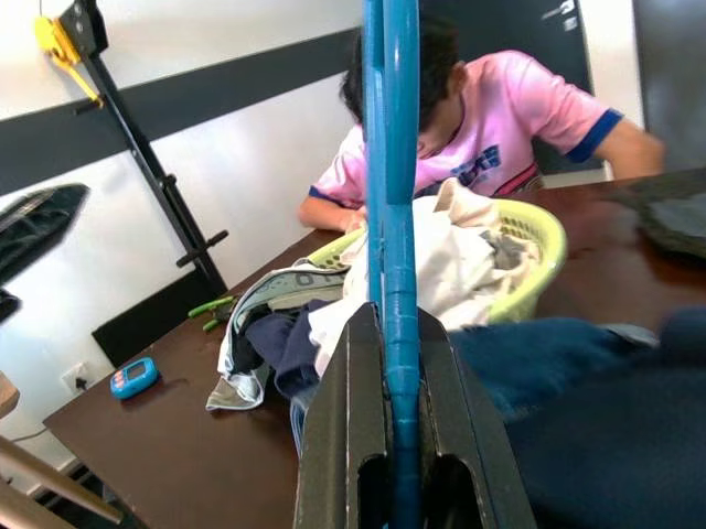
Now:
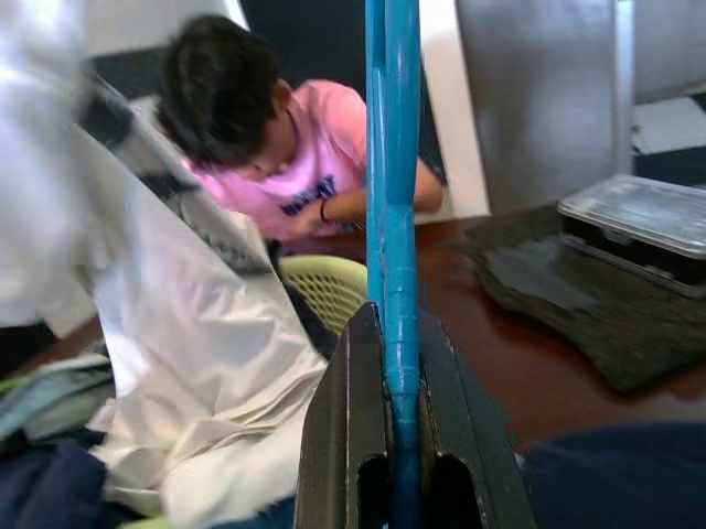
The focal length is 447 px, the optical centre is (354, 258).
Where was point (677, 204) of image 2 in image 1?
out of view
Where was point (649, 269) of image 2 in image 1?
out of view
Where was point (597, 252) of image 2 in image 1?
out of view
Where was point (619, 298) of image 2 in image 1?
out of view
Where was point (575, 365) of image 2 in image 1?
out of view
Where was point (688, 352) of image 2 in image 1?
out of view
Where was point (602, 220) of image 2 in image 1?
out of view
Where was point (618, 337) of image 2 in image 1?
out of view
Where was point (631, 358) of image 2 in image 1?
out of view
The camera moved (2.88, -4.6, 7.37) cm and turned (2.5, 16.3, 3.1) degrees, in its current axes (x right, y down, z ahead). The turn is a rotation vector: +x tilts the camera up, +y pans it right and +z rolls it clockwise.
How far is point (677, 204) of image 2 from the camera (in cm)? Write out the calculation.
Match in image 1: out of view, so can't triangulate
Depth ≈ 40.9 cm
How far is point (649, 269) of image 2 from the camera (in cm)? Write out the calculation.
Match in image 1: out of view, so can't triangulate
Depth ≈ 38.5 cm
